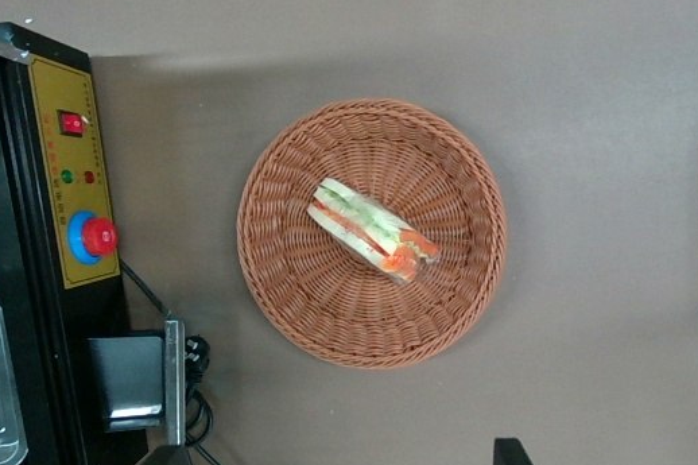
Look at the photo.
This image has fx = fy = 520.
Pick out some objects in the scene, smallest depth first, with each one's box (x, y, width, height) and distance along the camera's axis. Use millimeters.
- wrapped sandwich: [307, 178, 132, 105], 526 mm
- round wicker basket: [237, 100, 270, 268], 595 mm

